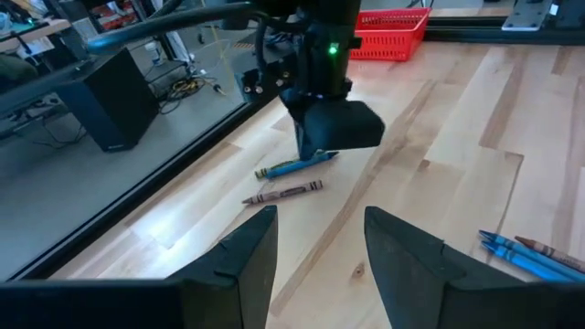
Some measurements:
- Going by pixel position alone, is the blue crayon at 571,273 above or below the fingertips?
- Below.
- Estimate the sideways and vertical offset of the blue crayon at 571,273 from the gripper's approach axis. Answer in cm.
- Right by 18.2cm; down by 8.4cm.
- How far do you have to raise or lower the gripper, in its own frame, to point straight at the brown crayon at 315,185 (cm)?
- Down by 7.6cm.
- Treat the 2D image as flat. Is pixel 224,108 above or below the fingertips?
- Above.
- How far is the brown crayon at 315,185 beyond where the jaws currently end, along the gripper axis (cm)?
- About 20.6cm.
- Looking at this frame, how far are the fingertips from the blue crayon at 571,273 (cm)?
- About 21.3cm.
